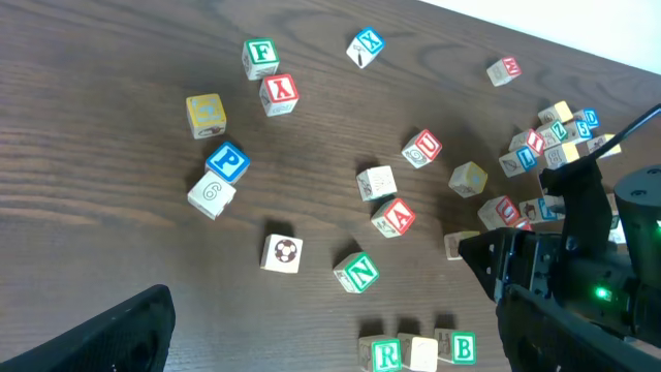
If the image were rotated 90 degrees counterclockwise, would the pale cube at 423,148 be above or below the pale block at 283,247?
A: above
B: below
A
If the photo were rotated 180 degrees, which side of the pale cube at 423,148 would the pale block at 283,247 be on, left or right?
A: right
B: left
A
